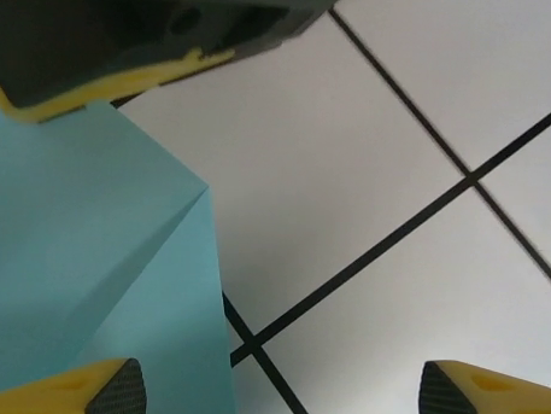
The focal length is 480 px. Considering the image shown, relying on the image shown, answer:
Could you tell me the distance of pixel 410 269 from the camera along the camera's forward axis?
6.59 inches

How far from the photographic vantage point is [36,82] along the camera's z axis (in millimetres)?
86

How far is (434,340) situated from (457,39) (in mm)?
118

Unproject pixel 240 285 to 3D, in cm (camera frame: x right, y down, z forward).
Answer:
(-1.2, 2.7, 16.3)

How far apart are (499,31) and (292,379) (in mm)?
158

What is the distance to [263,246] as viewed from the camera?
0.17 meters

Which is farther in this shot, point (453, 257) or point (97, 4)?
point (453, 257)

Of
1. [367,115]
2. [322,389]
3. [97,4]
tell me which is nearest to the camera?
[97,4]

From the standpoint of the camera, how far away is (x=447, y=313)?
16.4 cm

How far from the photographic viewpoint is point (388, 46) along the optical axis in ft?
0.62

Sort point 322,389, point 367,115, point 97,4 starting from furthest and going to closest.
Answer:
1. point 367,115
2. point 322,389
3. point 97,4

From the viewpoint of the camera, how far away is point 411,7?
0.19 meters

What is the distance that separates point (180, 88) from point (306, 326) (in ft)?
0.32

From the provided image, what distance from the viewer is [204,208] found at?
16.9 cm

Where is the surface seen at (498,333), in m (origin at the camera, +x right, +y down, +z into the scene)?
(0.077, 0.044, 0.164)

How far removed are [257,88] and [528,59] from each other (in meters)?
0.11

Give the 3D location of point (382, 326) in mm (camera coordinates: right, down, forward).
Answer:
(37, 41, 162)

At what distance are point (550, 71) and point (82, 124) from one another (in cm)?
18.2

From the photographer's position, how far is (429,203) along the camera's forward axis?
0.570 ft

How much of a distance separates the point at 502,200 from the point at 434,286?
4.2 cm

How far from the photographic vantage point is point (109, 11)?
75mm

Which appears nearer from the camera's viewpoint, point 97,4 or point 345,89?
point 97,4
